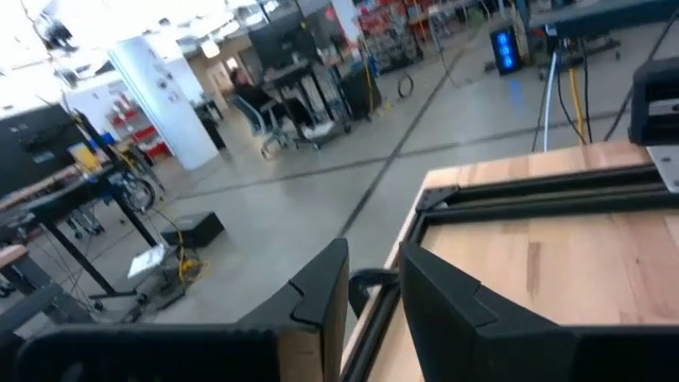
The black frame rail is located 43.9 centimetres from the end effector's fingertips.
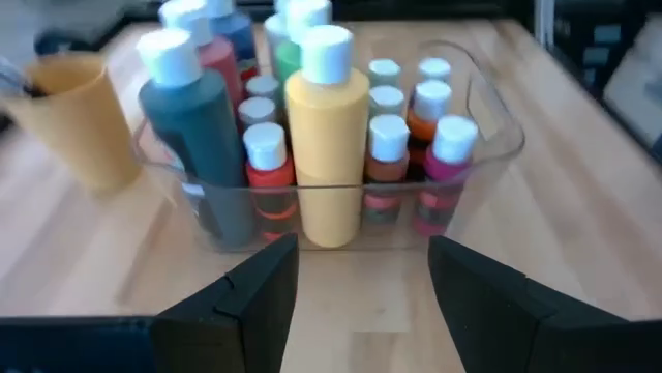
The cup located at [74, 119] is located 28.2 centimetres from the end effector's fingertips.
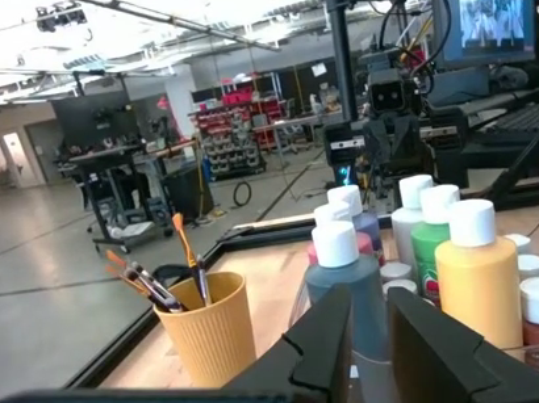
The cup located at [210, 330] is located 28.5 centimetres from the end effector's fingertips.
